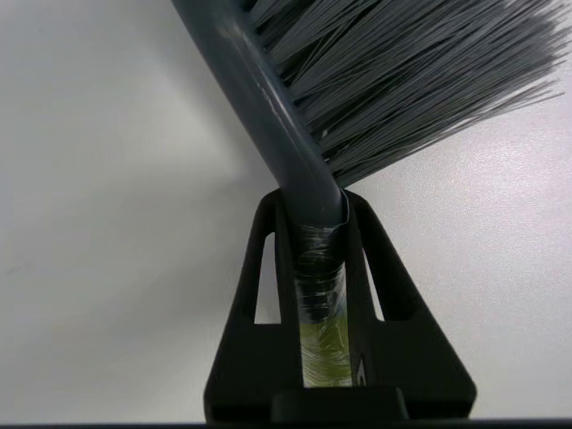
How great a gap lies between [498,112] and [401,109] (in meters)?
0.04

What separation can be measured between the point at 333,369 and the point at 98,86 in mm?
120

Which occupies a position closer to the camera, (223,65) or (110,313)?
(223,65)

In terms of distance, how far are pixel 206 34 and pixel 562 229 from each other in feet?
0.43

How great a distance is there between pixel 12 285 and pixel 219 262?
0.272ft

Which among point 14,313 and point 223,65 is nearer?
point 223,65

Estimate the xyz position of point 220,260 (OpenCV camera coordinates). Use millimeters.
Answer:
(-24, 17, 142)

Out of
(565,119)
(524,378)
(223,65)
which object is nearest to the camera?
(223,65)

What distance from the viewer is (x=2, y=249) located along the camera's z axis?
0.14m

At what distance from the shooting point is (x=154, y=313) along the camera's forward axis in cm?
14.8

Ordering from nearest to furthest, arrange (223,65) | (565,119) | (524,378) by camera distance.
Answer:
(223,65)
(565,119)
(524,378)

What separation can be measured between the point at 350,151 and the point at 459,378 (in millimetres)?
67

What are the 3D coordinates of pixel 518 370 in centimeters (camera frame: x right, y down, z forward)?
(9.0, 6.1, 14.7)

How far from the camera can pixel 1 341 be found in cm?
15.5

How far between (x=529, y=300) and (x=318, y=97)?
10.8cm

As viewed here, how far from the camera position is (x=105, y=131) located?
132 millimetres

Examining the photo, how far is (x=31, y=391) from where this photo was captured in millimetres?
160

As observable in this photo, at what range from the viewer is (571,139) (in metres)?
0.13

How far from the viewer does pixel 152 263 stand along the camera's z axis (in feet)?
0.47

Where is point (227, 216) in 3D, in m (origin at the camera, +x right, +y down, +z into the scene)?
(-0.021, 0.001, 0.137)

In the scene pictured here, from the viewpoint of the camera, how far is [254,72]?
101 millimetres

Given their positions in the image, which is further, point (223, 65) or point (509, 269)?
point (509, 269)

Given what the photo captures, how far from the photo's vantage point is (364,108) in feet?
0.35
